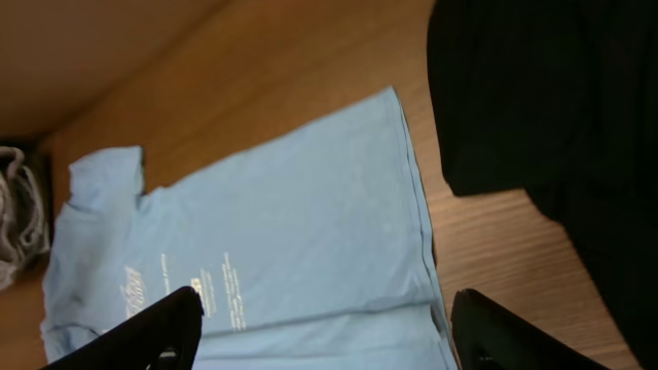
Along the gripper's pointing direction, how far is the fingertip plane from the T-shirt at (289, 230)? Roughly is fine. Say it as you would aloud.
Two hundred eighty millimetres.
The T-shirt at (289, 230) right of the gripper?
Nope.
